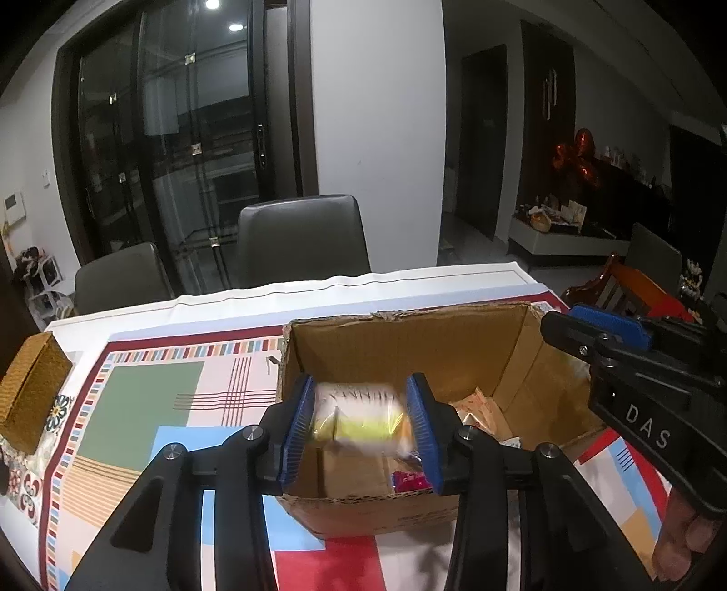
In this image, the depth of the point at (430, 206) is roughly 4 feet.
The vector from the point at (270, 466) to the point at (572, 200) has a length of 10 feet.
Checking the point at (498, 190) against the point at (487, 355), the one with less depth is the point at (487, 355).
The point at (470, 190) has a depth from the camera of 9 feet.
